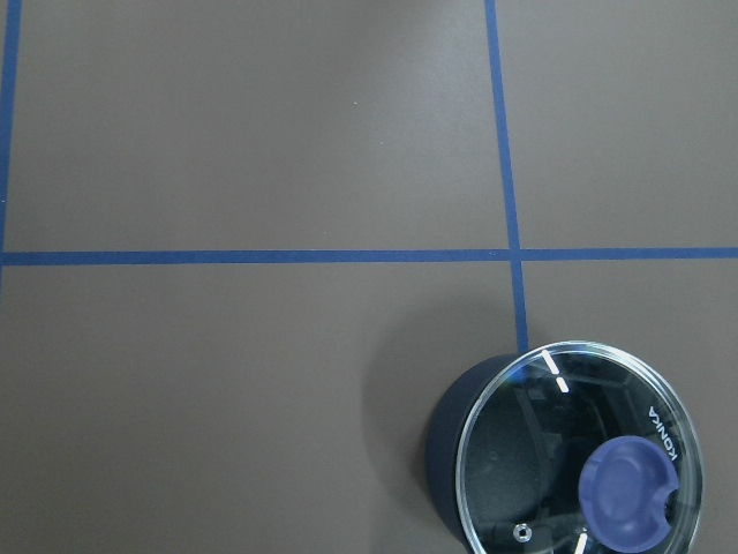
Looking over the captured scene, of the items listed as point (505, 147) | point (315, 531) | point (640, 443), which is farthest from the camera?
point (505, 147)

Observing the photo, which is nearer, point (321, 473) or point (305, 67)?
point (321, 473)

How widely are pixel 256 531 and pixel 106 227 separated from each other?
9.63 inches

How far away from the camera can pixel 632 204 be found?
19.65 inches

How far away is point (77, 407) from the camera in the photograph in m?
0.387

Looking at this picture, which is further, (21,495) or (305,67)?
(305,67)

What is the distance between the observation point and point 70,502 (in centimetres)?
37.7

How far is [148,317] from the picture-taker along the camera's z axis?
40.6 centimetres

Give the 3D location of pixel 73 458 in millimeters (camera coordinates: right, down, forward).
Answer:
(-234, 124, 381)

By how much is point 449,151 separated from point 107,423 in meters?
0.329

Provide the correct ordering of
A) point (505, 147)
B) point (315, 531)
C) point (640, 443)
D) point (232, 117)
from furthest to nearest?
point (505, 147), point (232, 117), point (315, 531), point (640, 443)

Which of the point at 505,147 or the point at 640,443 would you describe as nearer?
the point at 640,443

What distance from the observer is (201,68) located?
0.444 metres

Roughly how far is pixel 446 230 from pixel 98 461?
30.4 cm

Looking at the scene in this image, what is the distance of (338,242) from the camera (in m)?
0.442

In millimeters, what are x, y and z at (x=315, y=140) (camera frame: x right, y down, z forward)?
(-81, -110, 452)

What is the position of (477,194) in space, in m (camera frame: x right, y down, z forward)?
(0.052, -0.069, 0.472)

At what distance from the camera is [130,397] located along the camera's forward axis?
0.395m

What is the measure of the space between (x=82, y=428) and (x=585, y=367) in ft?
1.157

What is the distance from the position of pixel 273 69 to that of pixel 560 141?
0.823ft

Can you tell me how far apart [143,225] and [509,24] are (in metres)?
0.353

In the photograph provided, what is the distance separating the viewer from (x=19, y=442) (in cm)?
37.7

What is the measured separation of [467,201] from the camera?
46.9cm
